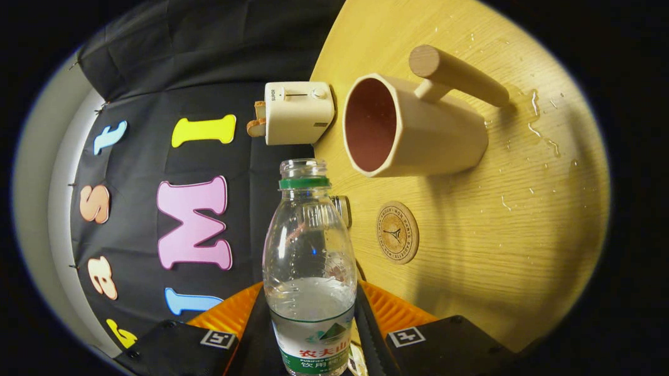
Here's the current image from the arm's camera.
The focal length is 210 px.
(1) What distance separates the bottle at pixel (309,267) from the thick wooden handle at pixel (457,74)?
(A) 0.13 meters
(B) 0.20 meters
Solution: A
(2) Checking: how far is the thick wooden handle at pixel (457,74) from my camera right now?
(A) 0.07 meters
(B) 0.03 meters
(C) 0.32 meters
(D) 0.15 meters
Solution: A
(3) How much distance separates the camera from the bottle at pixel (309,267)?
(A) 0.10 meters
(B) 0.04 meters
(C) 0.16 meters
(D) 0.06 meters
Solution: A
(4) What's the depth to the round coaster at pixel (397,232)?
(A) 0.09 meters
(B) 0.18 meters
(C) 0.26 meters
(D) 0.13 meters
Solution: C
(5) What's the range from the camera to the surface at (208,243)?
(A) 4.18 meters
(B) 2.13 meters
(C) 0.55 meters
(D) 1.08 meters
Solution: C
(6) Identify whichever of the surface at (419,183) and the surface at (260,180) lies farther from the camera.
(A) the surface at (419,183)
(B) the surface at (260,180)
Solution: B
